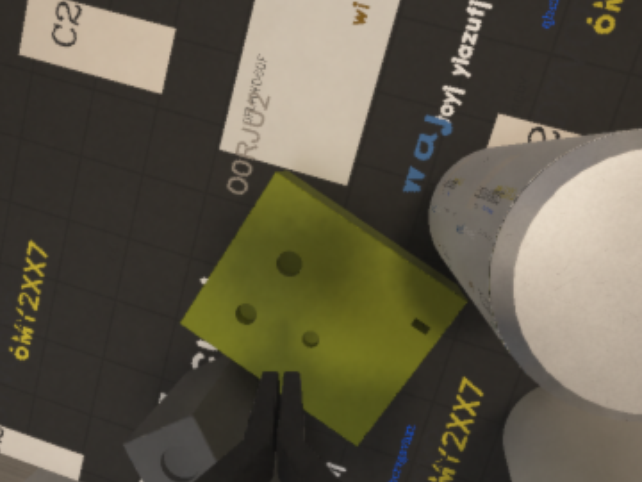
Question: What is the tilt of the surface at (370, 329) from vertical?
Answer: 90 degrees

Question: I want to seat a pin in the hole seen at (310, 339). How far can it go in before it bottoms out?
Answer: 0.5 centimetres

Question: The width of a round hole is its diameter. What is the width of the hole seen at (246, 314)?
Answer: 1.0 centimetres

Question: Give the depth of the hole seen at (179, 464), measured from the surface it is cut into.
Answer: 0.3 centimetres

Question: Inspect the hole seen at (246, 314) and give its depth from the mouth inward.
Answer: 0.7 centimetres

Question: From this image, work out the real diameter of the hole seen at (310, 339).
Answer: 0.8 centimetres

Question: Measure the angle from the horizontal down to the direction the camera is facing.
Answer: 78 degrees

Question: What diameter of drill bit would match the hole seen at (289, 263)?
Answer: 1.2 centimetres

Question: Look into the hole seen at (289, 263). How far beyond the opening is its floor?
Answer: 0.7 centimetres

